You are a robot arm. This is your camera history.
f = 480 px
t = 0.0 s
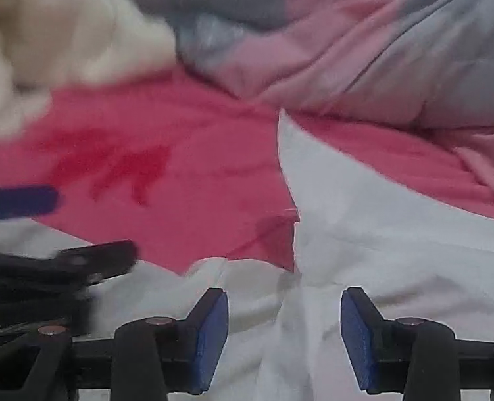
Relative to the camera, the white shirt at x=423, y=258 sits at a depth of 27 cm.
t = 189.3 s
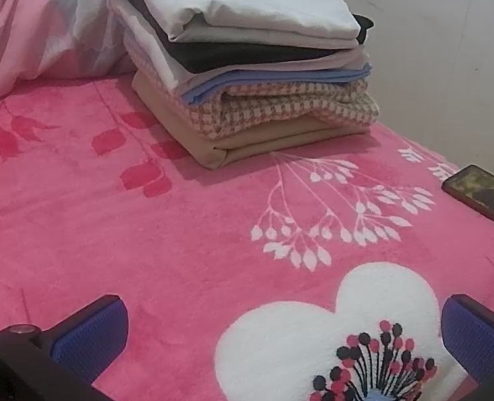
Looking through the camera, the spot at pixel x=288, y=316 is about 34 cm away.
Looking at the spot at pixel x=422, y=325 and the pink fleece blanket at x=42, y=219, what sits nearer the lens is the spot at pixel x=422, y=325.
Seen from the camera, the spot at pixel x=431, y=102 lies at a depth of 129 cm.
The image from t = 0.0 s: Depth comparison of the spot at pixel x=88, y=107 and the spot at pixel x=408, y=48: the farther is the spot at pixel x=88, y=107.
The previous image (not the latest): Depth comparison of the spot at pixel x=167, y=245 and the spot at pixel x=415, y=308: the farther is the spot at pixel x=167, y=245.
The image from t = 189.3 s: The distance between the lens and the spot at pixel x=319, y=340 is 32 cm.
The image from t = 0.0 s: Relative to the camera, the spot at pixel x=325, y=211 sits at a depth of 32 cm.
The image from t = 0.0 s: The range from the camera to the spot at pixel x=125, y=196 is 34 cm.
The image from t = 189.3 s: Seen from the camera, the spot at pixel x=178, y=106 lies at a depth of 50 cm.
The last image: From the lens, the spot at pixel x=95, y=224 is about 41 cm away.
